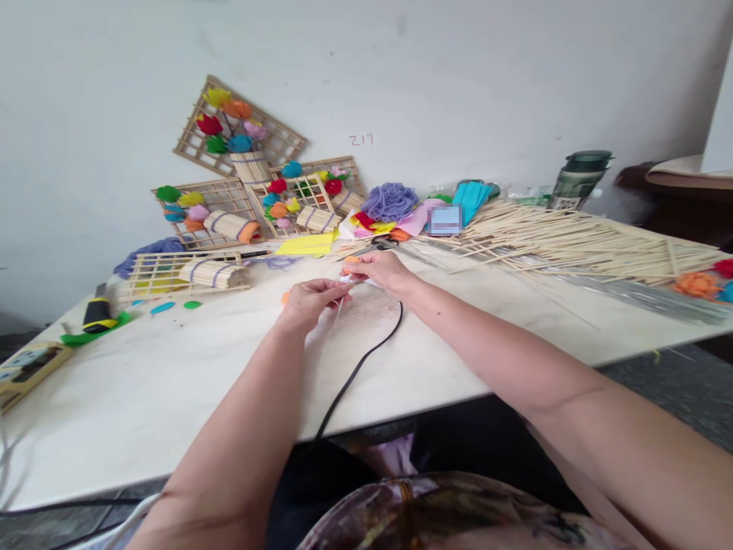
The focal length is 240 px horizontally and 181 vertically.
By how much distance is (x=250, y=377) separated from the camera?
0.813 feet

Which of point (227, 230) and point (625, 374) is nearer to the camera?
point (227, 230)

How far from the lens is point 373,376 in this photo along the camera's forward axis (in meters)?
0.288

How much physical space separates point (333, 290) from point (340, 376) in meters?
0.141

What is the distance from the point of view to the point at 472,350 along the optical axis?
0.249 m

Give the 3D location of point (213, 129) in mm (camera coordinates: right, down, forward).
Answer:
(-329, -416, 513)

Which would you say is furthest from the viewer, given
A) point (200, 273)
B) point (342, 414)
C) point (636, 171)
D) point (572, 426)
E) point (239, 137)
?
point (636, 171)

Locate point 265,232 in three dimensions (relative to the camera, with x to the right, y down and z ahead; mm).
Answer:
(-289, -162, 687)

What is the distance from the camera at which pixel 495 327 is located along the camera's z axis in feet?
0.802

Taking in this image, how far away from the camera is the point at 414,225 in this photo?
58.9 centimetres

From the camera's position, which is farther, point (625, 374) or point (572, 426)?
point (625, 374)

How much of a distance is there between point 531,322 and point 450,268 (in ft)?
0.596

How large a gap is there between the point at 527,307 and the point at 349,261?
0.903 feet

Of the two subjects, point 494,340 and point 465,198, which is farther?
point 465,198

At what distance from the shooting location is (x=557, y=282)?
0.385 meters

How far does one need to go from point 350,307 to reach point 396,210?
0.336 metres

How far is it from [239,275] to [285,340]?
0.310 m

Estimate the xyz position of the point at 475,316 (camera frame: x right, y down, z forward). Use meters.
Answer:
(0.118, 0.060, 0.259)

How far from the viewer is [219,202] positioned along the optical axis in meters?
0.642

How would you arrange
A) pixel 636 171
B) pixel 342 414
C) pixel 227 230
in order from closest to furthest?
pixel 342 414 < pixel 227 230 < pixel 636 171

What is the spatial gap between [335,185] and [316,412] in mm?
621

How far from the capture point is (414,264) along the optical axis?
0.486 m

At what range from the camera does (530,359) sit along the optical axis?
0.215 meters
